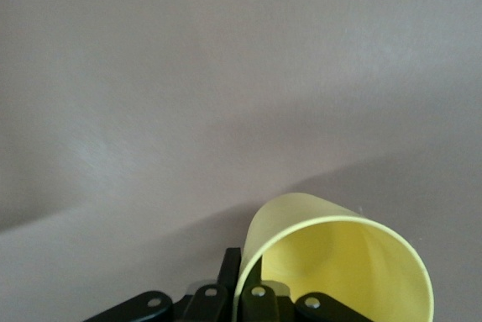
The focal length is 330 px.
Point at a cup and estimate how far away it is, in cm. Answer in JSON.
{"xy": [345, 271], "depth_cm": 19.1}
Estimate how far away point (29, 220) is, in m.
0.214
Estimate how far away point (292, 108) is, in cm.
23.0
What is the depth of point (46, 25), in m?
0.209
